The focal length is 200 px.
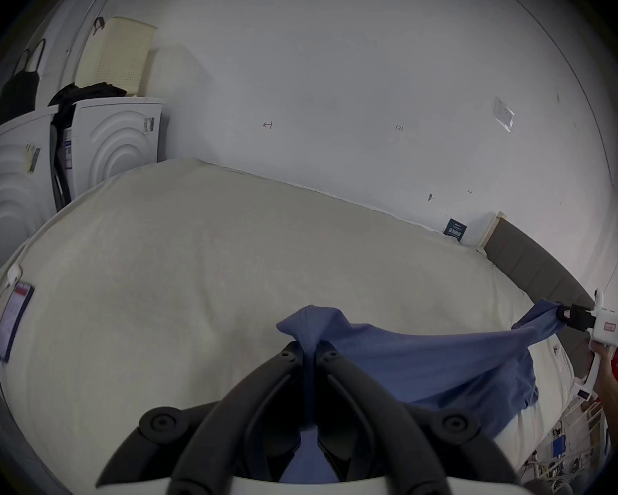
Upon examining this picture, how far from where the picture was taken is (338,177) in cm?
101.7

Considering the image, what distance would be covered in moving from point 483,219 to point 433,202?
0.488 metres

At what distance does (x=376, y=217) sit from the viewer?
854 millimetres

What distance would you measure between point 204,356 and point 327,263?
0.988ft

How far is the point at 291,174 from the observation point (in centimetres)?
102.0

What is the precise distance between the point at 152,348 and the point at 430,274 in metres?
0.667

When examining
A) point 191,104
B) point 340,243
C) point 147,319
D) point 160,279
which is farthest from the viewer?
point 191,104

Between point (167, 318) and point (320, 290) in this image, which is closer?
point (167, 318)

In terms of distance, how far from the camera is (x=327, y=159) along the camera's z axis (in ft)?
3.197

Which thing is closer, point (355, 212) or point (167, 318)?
point (167, 318)

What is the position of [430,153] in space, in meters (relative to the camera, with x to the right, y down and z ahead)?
(0.673, -0.530, 0.907)

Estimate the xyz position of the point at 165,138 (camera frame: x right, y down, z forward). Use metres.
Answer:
(-0.870, -0.673, 0.901)

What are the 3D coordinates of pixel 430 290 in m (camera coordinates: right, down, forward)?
(0.321, 0.110, 0.459)

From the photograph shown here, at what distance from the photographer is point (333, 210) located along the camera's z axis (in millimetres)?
746

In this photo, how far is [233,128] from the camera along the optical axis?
0.899m

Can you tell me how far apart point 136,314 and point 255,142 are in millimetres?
983

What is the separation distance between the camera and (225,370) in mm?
187

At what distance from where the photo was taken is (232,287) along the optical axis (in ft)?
0.975

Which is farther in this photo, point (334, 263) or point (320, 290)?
point (334, 263)

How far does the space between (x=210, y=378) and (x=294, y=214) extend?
0.502 m

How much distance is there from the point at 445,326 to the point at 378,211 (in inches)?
30.26

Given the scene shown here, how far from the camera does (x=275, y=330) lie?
25.7cm

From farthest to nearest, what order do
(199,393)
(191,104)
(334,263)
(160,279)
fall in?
(191,104) > (334,263) > (160,279) > (199,393)
